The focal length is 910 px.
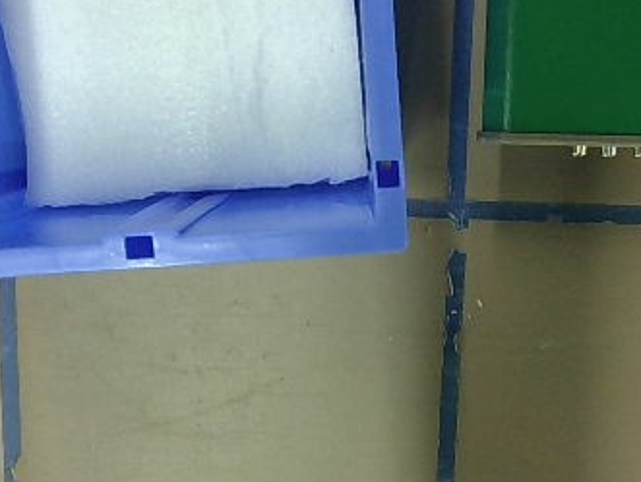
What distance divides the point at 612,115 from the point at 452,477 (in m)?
0.23

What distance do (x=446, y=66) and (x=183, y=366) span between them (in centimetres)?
21.5

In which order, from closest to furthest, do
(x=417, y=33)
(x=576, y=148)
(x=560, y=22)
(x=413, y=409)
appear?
(x=560, y=22)
(x=576, y=148)
(x=417, y=33)
(x=413, y=409)

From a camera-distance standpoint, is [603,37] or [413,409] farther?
[413,409]

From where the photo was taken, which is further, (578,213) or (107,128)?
(578,213)

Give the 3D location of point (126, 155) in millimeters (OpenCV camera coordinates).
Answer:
(-92, -40, 441)

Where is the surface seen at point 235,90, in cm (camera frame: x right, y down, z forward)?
(-4.0, -7.1, 43.1)

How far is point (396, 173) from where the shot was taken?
33.4 cm

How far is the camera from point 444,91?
0.47 metres

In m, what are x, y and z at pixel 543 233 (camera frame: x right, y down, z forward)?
(0.119, -0.004, 0.478)

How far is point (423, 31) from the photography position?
46.5 cm

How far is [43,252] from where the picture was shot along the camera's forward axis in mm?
346

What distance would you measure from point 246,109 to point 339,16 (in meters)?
0.06

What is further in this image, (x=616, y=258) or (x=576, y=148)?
(x=616, y=258)

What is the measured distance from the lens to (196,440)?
507mm

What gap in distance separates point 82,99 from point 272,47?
9.3 centimetres

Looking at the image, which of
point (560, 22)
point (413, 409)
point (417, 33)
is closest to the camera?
point (560, 22)

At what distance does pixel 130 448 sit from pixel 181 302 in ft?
0.29

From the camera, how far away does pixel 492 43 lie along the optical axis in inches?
15.51

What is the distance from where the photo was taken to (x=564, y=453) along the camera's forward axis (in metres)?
0.50

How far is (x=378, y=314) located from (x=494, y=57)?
16.1 centimetres

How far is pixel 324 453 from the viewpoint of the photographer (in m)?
0.51

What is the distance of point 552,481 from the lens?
1.641 ft
